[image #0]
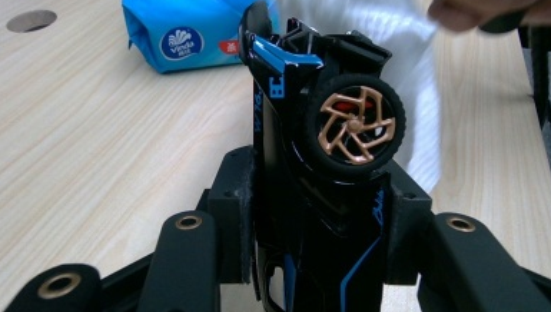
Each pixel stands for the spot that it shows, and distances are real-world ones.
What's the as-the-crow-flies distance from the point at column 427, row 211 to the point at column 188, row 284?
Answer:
roughly 2 in
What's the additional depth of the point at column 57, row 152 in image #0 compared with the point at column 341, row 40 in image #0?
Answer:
roughly 6 in
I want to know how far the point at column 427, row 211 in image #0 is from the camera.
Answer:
roughly 3 in
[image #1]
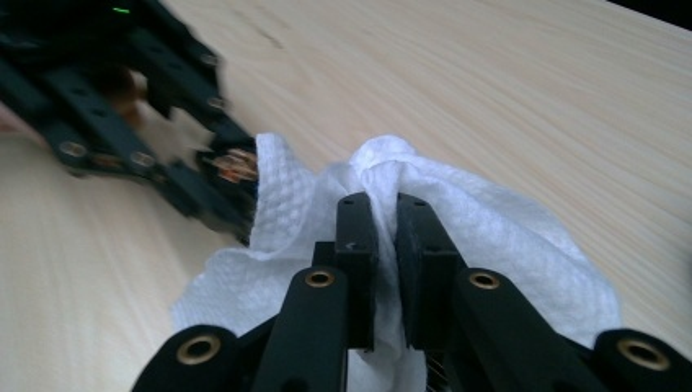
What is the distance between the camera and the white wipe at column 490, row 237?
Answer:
roughly 4 in
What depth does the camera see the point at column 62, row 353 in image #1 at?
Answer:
roughly 6 in
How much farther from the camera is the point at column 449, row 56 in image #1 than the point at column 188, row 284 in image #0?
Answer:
10 in
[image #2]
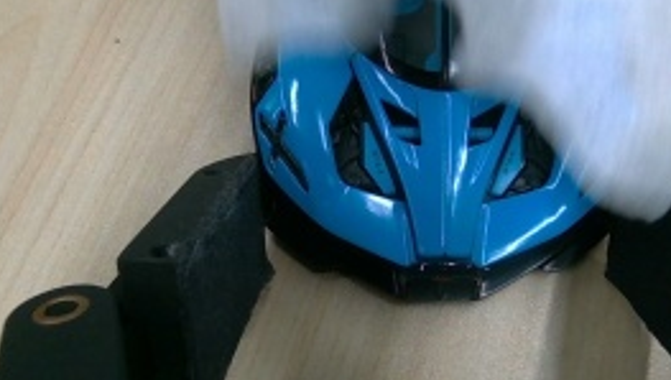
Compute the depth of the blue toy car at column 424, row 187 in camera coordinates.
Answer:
roughly 3 in
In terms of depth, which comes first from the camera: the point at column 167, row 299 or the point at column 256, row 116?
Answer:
the point at column 167, row 299
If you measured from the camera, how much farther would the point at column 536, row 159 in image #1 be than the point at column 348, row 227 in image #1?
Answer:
roughly 6 in
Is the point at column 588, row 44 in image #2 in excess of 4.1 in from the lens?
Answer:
no
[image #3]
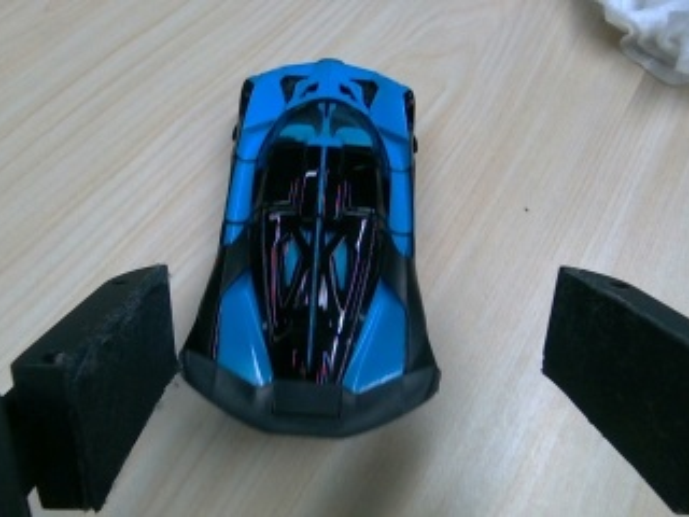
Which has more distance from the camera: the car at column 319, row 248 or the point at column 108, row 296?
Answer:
the car at column 319, row 248
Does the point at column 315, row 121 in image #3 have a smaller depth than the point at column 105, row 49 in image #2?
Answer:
no
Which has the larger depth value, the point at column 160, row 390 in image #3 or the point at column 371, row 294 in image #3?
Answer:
the point at column 371, row 294 in image #3
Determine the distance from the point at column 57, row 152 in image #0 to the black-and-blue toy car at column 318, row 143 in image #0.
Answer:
roughly 9 in
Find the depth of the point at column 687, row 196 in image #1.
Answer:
roughly 8 in
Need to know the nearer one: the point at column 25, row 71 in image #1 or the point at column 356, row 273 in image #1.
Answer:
the point at column 356, row 273 in image #1
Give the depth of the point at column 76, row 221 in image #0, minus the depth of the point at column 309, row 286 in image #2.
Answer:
4 in
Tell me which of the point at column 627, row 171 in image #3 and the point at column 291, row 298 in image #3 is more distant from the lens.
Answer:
the point at column 627, row 171 in image #3
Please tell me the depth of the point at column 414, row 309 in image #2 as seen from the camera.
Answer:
roughly 4 in
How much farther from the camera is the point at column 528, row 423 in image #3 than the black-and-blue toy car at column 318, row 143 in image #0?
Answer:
3 in
